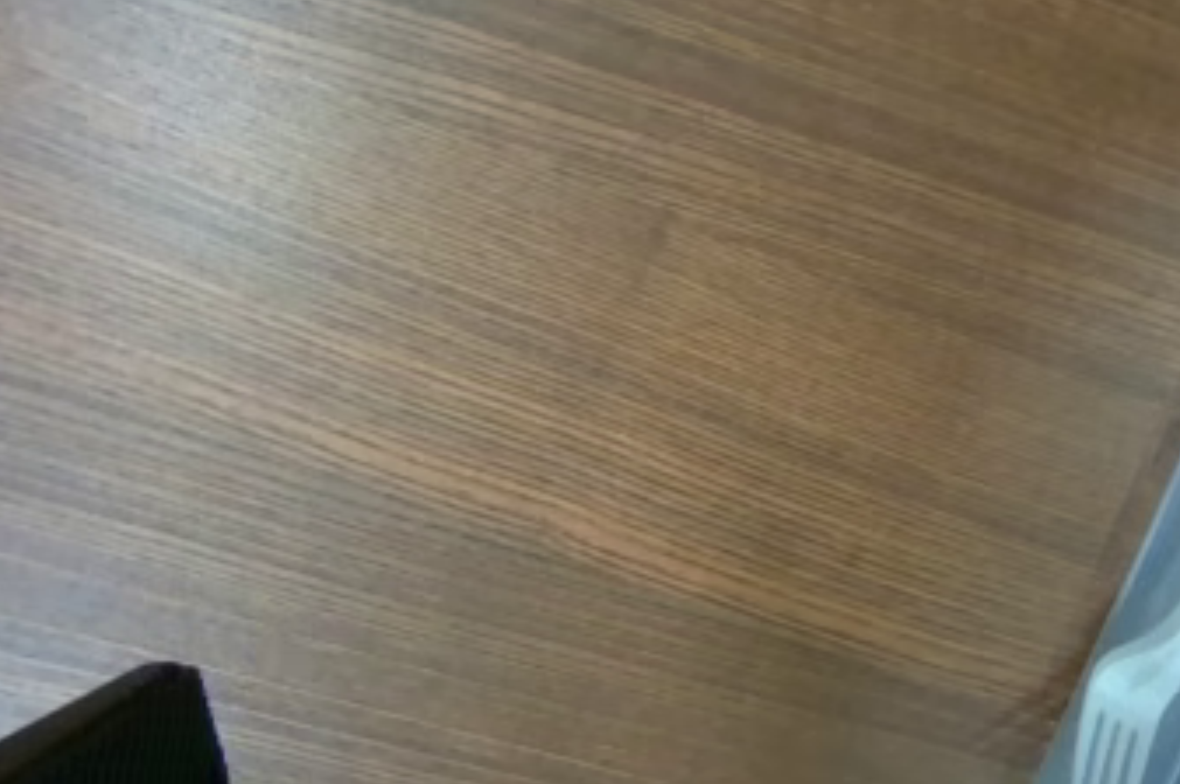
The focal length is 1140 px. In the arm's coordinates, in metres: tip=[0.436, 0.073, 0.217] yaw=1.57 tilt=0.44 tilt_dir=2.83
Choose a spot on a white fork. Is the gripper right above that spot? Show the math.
White fork: pixel (1136, 677)
Going straight down, the gripper lands at: (642, 406)
Error right in the image ≈ 0.151 m
Error up in the image ≈ -0.084 m
Image right, in the arm's axes = (cos(yaw), sin(yaw)) = (cos(1.57), sin(1.57)) = (0.001, 1.000)
Image up, in the arm's axes = (-sin(yaw), cos(yaw)) = (-1.000, 0.001)
Move = error right × image right + error up × image up = 0.151 × (0.001, 1.000) + (-0.084) × (-1.000, 0.001) = (0.084, 0.151) m
Goal = tip + move = (0.436, 0.073) + (0.084, 0.151) = (0.520, 0.224) m
Length of the move = √(0.084² + 0.151²) = 0.173 m
Lined up (within 0.02 m)? 0.173 ≥ 0.02, so no
